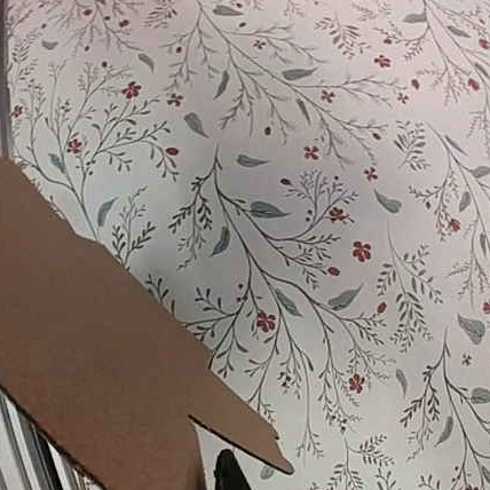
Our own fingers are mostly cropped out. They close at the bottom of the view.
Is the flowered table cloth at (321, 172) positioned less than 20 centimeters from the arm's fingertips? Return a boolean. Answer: False
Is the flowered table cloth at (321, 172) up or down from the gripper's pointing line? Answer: Up
